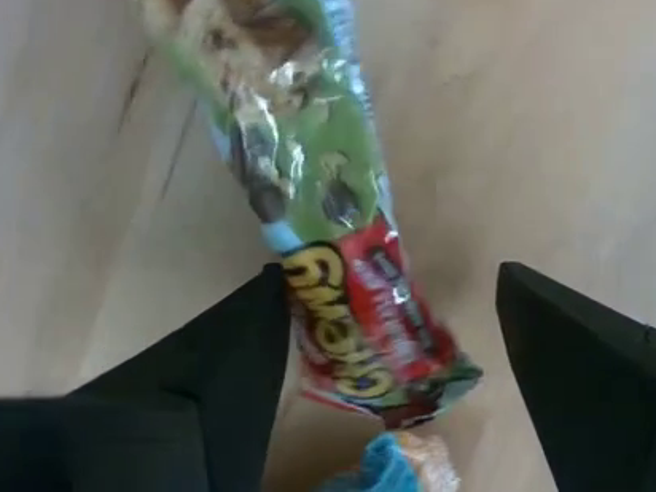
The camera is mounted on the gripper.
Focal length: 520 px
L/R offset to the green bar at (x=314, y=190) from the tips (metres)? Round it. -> left by 0.02
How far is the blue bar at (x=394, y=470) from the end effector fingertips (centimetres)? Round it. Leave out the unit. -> 4
